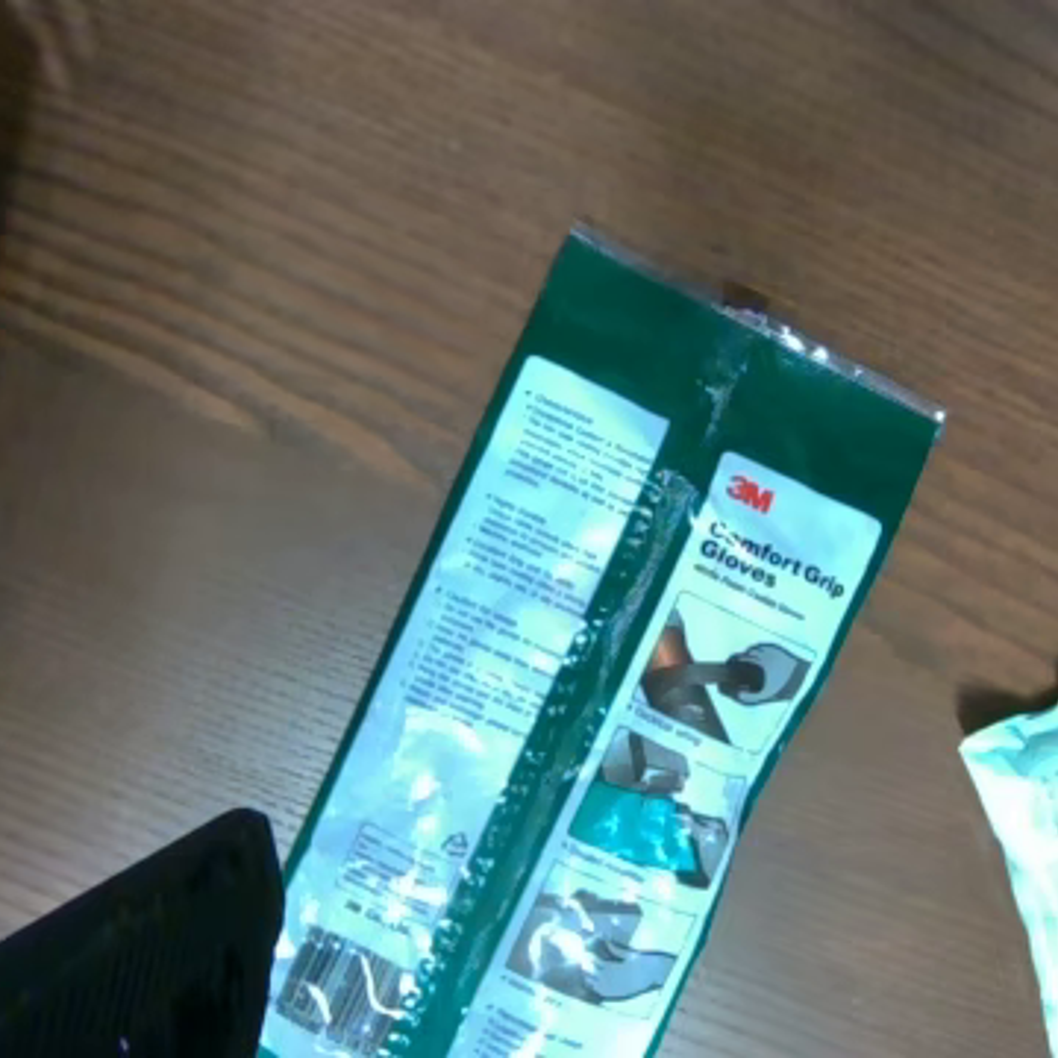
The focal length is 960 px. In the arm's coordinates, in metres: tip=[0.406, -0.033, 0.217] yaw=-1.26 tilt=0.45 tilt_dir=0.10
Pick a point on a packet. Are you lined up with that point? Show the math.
Packet: pixel (680, 498)
Spot straight below the gripper: (600, 622)
Offset right in the image ~ 0.025 m
Offset up in the image ~ 0.040 m
Image right, in the arm's axes = (cos(yaw), sin(yaw)) = (cos(-1.26), sin(-1.26)) = (0.306, -0.952)
Image up, in the arm's axes = (-sin(yaw), cos(yaw)) = (0.952, 0.306)
Move = offset right * image right + offset up * image up = 0.025 * (0.306, -0.952) + 0.040 * (0.952, 0.306) = (0.046, -0.012) m
Goal = tip + move = (0.406, -0.033) + (0.046, -0.012) = (0.452, -0.045) m
Distance to move = sqrt(0.046**2 + (-0.012)**2) = 0.048 m
Lined up (within 0.02 m)? 0.048 >= 0.02, so no
